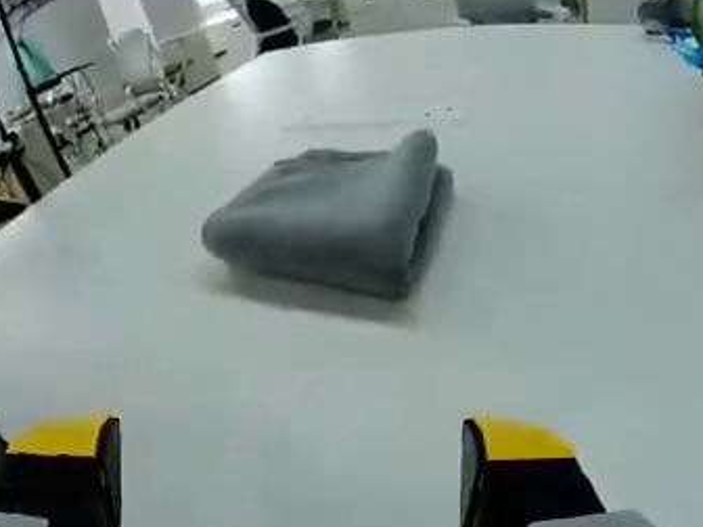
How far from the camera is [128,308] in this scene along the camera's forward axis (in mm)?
384

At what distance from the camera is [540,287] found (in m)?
0.304

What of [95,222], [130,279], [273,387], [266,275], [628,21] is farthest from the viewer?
[628,21]

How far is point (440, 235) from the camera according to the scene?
376mm

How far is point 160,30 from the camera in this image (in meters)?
3.754

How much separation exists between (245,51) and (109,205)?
3.328 m

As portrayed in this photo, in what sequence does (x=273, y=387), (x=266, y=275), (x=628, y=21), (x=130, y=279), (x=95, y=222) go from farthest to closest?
1. (x=628, y=21)
2. (x=95, y=222)
3. (x=130, y=279)
4. (x=266, y=275)
5. (x=273, y=387)

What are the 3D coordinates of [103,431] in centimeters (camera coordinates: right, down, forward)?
(-5.7, 4.2, 8.8)

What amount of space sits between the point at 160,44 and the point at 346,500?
4.373 m

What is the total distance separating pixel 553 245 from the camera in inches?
13.14

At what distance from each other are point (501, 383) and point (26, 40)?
222.3cm

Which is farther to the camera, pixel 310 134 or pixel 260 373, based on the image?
pixel 310 134

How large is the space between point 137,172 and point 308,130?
305 mm

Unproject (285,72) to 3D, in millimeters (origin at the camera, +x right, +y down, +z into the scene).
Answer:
(-147, -456, 977)

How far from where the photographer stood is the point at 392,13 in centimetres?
253.9

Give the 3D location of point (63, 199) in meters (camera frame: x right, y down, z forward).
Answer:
(-0.520, -0.111, 0.677)

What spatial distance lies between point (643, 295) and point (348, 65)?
0.800m

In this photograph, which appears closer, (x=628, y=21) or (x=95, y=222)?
(x=95, y=222)

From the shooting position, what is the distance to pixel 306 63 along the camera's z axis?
0.997 metres

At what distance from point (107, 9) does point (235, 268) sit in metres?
4.907

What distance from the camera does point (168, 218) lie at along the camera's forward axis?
0.512 metres

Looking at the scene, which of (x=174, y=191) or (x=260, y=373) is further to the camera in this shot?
(x=174, y=191)

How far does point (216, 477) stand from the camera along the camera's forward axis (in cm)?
23.8
